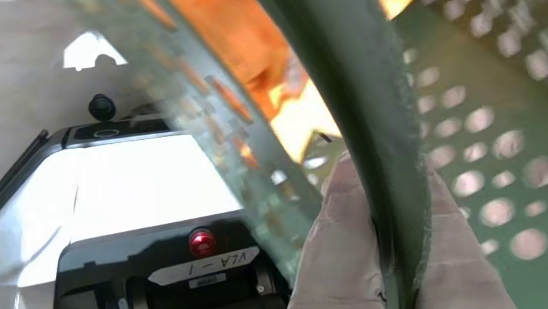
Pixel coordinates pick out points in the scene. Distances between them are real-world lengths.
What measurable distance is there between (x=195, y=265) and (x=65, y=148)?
172 mm

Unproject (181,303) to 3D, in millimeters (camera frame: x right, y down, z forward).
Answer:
(-96, 157, 503)

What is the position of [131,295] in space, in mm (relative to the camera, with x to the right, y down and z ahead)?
(-145, 146, 500)

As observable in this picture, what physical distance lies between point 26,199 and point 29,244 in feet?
0.156

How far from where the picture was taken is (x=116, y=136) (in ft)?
1.493

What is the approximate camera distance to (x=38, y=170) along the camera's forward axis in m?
0.444

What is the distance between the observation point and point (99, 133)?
1.506ft

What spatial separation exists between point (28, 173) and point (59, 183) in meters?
0.025

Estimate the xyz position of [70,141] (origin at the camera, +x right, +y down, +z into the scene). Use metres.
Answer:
(-0.177, -0.011, 0.446)

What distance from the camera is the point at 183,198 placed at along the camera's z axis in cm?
48.9

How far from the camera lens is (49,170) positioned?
17.55 inches

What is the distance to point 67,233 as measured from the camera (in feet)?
1.556

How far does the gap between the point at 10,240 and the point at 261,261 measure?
23.9 centimetres

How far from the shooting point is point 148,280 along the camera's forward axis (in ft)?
1.663

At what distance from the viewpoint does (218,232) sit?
51.1cm

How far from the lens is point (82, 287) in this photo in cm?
49.8
